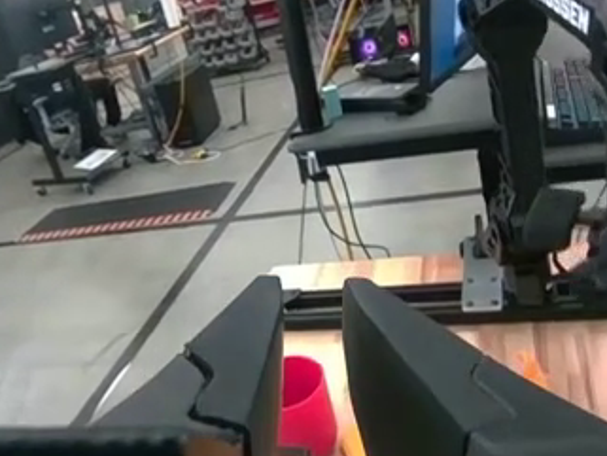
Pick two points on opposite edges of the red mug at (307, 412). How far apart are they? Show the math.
Real span ≈ 9.5 cm
Edge pixels: (307, 358), (307, 449)
Apparent span = 449 - 358 = 91 px
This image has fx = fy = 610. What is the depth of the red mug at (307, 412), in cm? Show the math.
Distance = focal length · real span / apparent span = 610 · 9.5 / 91 = 63.7 cm
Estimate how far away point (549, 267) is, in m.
0.75
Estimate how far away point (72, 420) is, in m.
2.14
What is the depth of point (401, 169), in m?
3.41
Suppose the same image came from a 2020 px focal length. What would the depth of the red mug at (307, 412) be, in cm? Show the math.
Distance = focal length · real span / apparent span = 2020 · 9.5 / 91 = 210.9 cm
